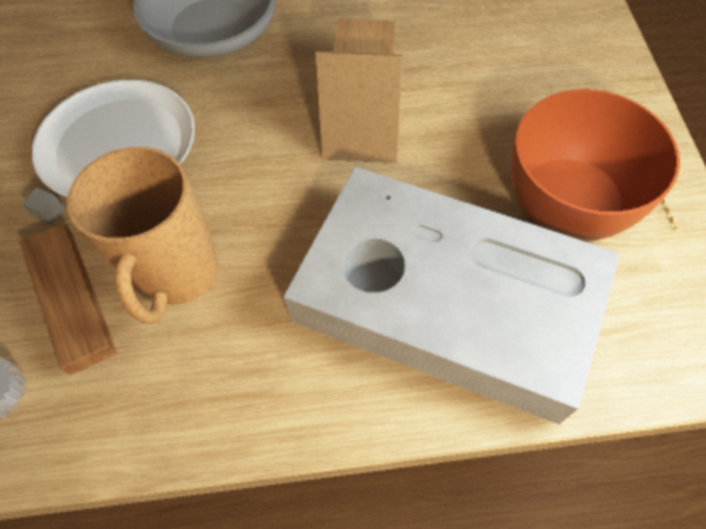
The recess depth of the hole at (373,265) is 35 mm.
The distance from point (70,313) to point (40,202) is 114 mm.
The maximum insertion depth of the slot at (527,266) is 6 mm.
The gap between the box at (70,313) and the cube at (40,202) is 18 mm.
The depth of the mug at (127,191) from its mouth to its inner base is 100 mm.
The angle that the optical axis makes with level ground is 59°.
